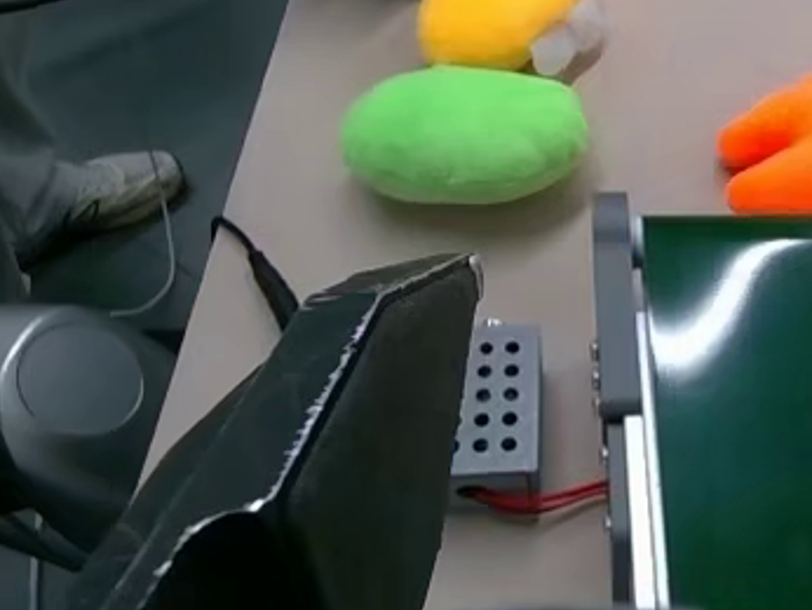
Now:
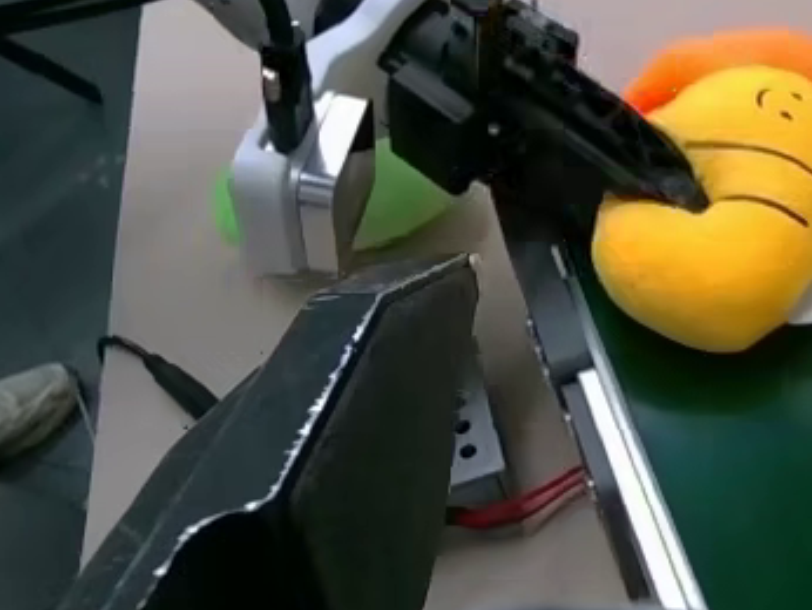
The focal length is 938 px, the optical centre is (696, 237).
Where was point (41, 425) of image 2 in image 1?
[141, 207]
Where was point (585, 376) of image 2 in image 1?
[631, 419]
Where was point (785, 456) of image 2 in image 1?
[786, 557]
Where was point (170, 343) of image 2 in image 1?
[273, 245]
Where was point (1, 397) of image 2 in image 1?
[111, 171]
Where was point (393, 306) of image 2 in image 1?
on the gripper
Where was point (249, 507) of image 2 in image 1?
on the gripper
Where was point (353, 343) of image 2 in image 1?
on the gripper
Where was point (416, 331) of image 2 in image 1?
on the gripper
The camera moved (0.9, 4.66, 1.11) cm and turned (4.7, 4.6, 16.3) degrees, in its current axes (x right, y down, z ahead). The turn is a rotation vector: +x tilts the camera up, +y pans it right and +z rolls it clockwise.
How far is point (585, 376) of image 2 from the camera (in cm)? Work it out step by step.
Match in image 1: (631, 419)
Lens distortion: small
With the camera's turn undone = (631, 419) rotated by (-4.7, -4.6, -16.3) degrees = (620, 523)
Disparity in y = 523 - 376 = 147 px
Pixels from centre = 523 - 237 = 286 px
Depth = (focal length · move down - pixels from centre · move ahead) / disparity = (938 · 4.66 - 286 · 1.11) / 147 = (4371.08 - 317.46) / 147 = 4053.62 / 147 = 27.6 cm
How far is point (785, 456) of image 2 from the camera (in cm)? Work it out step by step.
Match in image 1: (786, 557)
Lens distortion: small
With the camera's turn undone = (786, 557) rotated by (-4.7, -4.6, -16.3) degrees = (812, 613)
Disparity in y = 613 - 456 = 157 px
Pixels from centre = 613 - 237 = 376 px
Depth = (focal length · move down - pixels from centre · move ahead) / disparity = (938 · 4.66 - 376 · 1.11) / 157 = (4371.08 - 417.36) / 157 = 3953.72 / 157 = 25.2 cm
